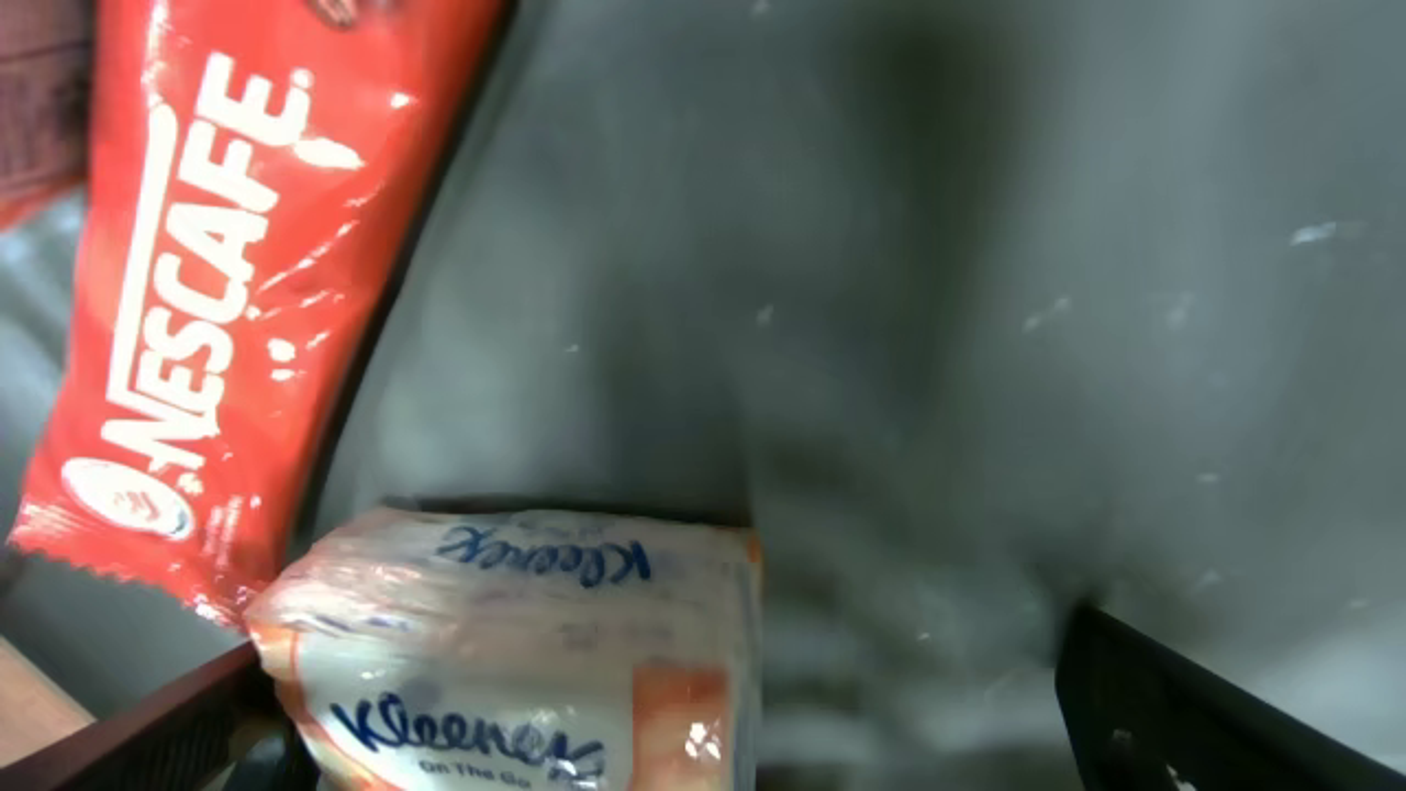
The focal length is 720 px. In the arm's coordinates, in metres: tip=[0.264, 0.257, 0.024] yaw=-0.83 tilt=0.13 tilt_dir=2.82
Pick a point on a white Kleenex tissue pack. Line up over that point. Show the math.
White Kleenex tissue pack: pixel (528, 647)
Where the gripper would land: (702, 611)
Offset right in the picture ≈ -0.014 m
Offset up in the picture ≈ 0.018 m (measured parallel to the ground, though from here the point appears below the landing spot)
Picture right, in the arm's axes = (cos(yaw), sin(yaw)) = (cos(-0.83), sin(-0.83)) = (0.675, -0.738)
Picture up, in the arm's axes = (-sin(yaw), cos(yaw)) = (0.738, 0.675)
Move = offset right · picture right + offset up · picture up = -0.014 · (0.675, -0.738) + 0.018 · (0.738, 0.675) = (0.004, 0.022) m
Goal = tip + move = (0.264, 0.257) + (0.004, 0.022) = (0.268, 0.279) m
Distance to move = √(0.004² + 0.022²) = 0.022 m
Lined up before the move (within 0.02 m)? 0.022 ≥ 0.02, so no
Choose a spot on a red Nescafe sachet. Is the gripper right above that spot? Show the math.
Red Nescafe sachet: pixel (231, 286)
Where the gripper would land: (702, 611)
Offset right in the picture ≈ -0.044 m
Offset up in the picture ≈ 0.051 m
Picture right, in the arm's axes = (cos(yaw), sin(yaw)) = (cos(-0.83), sin(-0.83)) = (0.675, -0.738)
Picture up, in the arm's axes = (-sin(yaw), cos(yaw)) = (0.738, 0.675)
Move = offset right · picture right + offset up · picture up = -0.044 · (0.675, -0.738) + 0.051 · (0.738, 0.675) = (0.008, 0.067) m
Goal = tip + move = (0.264, 0.257) + (0.008, 0.067) = (0.272, 0.324) m
Distance to move = √(0.008² + 0.067²) = 0.067 m
Lined up (within 0.02 m)? 0.067 ≥ 0.02, so no
